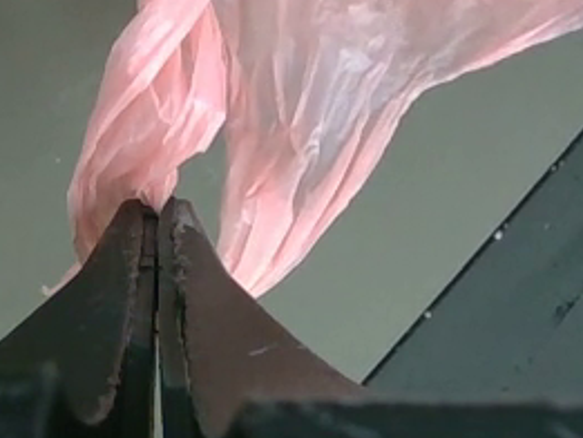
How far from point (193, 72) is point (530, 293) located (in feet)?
1.131

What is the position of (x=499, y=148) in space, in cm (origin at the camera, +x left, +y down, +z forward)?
(-9.5, -3.4, 42.2)

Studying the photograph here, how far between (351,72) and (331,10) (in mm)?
18

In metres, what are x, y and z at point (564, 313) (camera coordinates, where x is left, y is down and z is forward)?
(-0.131, 0.045, 0.462)

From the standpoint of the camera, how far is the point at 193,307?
10.1 cm

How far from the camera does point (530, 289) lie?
17.55 inches

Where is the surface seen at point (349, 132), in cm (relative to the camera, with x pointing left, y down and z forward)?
(-1.2, -1.9, 19.6)

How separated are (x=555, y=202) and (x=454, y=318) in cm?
8.1

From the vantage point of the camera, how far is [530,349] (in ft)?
1.480

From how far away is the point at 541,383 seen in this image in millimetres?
459

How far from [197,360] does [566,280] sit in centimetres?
39.9

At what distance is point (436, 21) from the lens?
0.226 metres

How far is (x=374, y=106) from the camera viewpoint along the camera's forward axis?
0.662ft

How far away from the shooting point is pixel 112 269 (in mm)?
112

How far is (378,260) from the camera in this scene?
0.388m

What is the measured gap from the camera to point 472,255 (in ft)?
1.392
